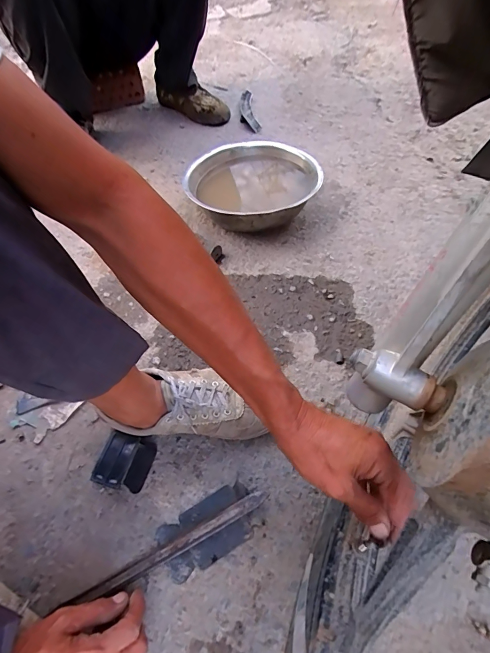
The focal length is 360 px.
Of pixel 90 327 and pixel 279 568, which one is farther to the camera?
pixel 279 568

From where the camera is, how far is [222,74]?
1.226 metres

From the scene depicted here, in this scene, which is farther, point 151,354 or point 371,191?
point 371,191

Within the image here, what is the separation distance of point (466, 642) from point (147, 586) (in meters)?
0.363

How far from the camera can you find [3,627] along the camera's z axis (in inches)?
11.23

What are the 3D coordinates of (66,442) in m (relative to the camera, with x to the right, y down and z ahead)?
(-0.271, 0.176, 0.547)

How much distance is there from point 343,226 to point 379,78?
2.505ft

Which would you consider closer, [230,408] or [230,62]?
[230,408]

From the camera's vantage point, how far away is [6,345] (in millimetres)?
250

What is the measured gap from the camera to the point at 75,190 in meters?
0.261

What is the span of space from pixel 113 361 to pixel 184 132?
92.5 cm

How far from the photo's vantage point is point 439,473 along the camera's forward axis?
8.81 inches

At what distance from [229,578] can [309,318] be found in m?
0.401

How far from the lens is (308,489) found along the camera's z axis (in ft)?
1.586

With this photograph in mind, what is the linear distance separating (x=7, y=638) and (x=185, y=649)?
0.200m

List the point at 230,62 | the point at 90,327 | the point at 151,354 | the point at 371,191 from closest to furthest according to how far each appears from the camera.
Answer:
the point at 90,327 → the point at 151,354 → the point at 371,191 → the point at 230,62

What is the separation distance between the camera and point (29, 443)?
54.9 centimetres

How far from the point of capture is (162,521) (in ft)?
1.557

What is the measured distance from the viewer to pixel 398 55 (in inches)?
49.50

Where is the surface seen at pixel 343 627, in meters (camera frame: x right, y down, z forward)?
(0.081, 0.249, 0.298)

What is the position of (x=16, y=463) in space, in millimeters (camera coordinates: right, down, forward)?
(-337, 202, 533)

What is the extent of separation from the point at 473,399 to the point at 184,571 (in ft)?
1.292

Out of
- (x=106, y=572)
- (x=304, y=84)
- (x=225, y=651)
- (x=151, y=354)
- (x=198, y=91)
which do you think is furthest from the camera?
(x=304, y=84)
